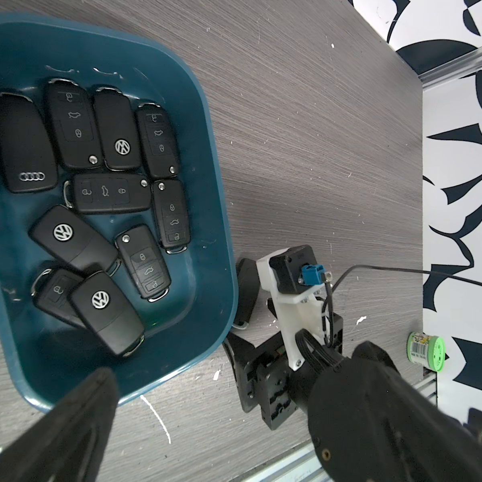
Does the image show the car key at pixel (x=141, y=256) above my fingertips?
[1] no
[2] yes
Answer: 2
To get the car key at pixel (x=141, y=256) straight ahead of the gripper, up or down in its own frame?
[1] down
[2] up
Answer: 1
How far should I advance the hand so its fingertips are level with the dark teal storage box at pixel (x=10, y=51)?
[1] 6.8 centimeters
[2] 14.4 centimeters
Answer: 2
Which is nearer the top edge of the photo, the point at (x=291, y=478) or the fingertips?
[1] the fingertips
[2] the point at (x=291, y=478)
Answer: 1
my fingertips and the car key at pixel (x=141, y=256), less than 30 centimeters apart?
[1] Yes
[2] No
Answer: 1
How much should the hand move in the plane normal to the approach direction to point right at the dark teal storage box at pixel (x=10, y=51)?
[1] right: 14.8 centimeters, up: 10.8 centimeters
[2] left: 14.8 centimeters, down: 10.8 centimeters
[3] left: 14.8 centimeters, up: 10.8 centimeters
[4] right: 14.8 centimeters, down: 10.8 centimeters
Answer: 3
